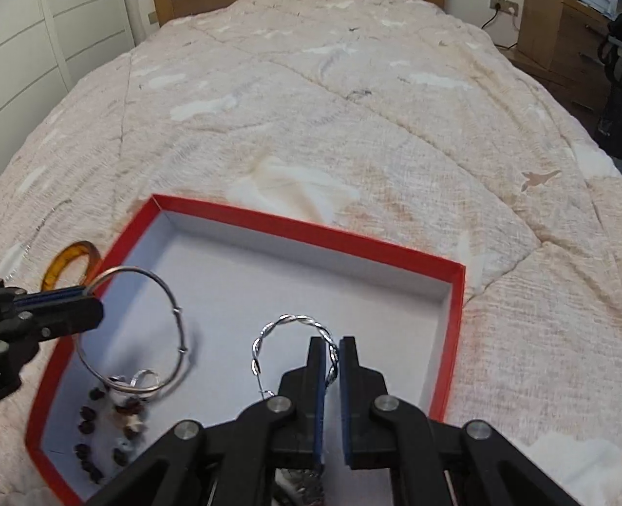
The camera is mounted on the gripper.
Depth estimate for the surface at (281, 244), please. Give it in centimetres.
17.6 centimetres, roughly.
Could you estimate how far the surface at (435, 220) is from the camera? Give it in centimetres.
The surface at (435, 220) sits about 19.4 centimetres away.
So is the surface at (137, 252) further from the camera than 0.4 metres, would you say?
No.
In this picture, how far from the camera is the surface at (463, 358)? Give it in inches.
I'd estimate 5.3 inches.
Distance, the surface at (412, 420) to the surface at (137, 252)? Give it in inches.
Around 7.8 inches, point to point.
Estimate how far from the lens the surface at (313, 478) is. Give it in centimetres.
11.0 centimetres, roughly.
